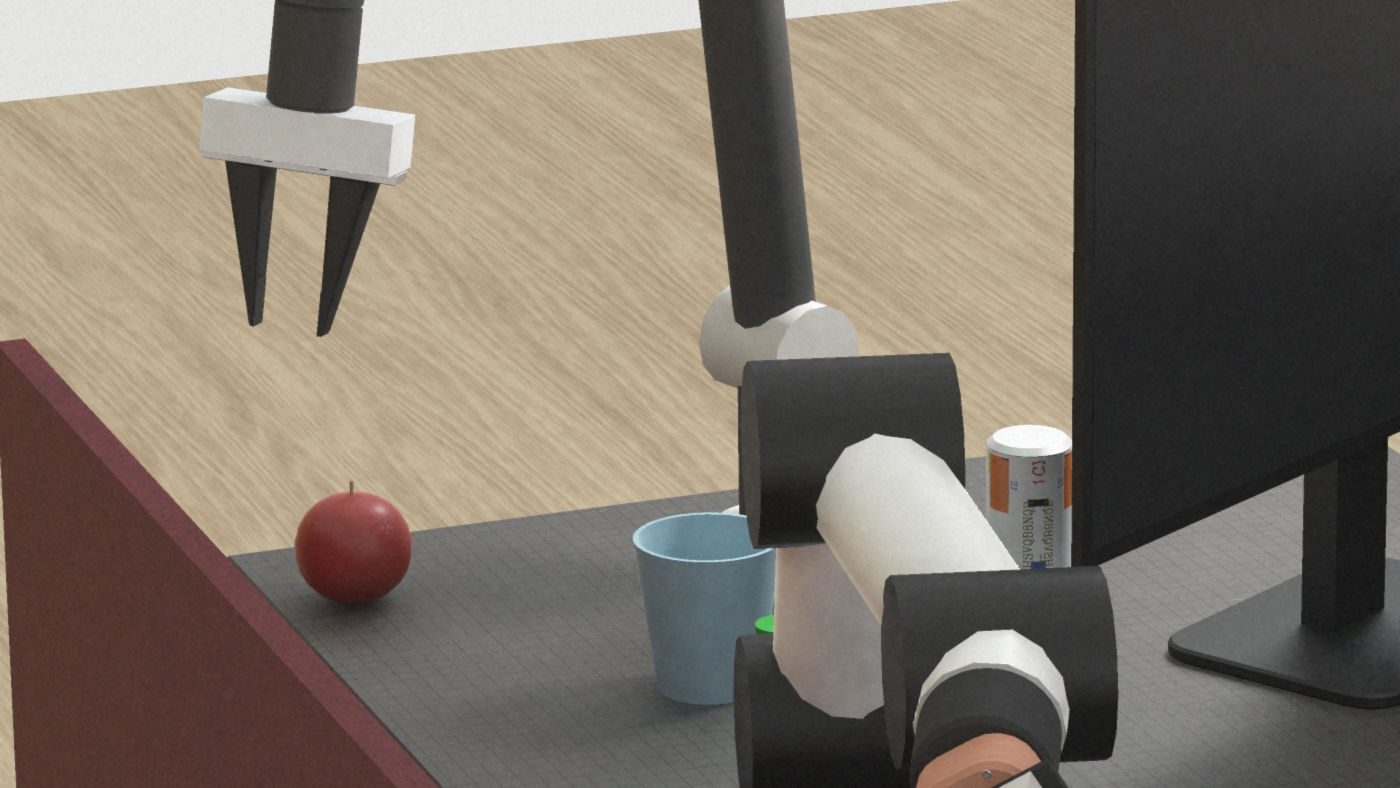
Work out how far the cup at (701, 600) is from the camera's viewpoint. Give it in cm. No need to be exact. approximately 383 cm
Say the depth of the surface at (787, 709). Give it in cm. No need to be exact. approximately 352 cm
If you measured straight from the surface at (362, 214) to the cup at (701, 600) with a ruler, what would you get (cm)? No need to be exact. approximately 31 cm
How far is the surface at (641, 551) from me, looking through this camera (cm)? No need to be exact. approximately 385 cm
